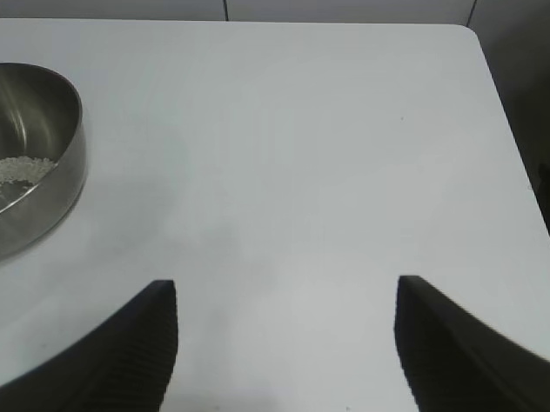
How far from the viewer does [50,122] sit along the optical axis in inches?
17.34

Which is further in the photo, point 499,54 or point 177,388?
point 499,54

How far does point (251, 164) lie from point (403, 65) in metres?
0.248

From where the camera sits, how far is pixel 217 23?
2.000ft

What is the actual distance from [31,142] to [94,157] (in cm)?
6.3

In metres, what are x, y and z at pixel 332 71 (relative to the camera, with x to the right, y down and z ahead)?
(0.071, -0.165, 0.545)

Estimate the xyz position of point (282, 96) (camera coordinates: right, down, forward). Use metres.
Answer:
(0.009, -0.127, 0.516)

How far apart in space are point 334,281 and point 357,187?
10.6 cm

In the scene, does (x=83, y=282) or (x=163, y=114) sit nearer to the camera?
(x=83, y=282)

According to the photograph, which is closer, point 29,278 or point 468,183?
point 29,278

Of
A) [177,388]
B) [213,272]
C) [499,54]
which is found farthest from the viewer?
[499,54]

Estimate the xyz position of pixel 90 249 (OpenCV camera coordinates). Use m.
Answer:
(-0.160, 0.037, 0.391)

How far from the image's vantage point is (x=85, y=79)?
1.753 ft

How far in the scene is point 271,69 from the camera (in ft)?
1.796

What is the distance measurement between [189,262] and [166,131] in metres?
0.167

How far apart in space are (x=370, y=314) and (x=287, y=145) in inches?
7.75

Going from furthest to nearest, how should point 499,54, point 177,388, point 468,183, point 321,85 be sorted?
point 499,54, point 321,85, point 468,183, point 177,388

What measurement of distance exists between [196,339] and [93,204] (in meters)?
0.167

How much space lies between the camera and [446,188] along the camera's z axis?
43.5cm

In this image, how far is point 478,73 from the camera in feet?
1.785

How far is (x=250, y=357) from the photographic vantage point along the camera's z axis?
0.336 meters

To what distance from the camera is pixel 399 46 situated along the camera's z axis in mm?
577

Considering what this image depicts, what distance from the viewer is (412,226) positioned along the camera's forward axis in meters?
0.408
